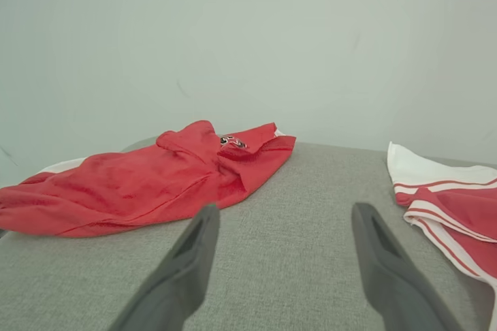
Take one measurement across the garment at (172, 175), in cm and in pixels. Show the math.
Real size ≈ 31.4 cm
Endpoints: (0, 226), (294, 139)
Size in pixels = √((294 − 0)² + (226 − 139)²) = 307 px
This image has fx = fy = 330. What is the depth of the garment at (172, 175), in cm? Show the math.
Distance = focal length × real size / size in pixels = 330 × 31.4 / 307 = 33.8 cm
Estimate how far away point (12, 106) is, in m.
0.724
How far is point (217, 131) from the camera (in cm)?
67.3
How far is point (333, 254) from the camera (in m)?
0.270
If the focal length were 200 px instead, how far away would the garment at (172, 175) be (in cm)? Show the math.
Distance = focal length × real size / size in pixels = 200 × 31.4 / 307 = 20.5 cm
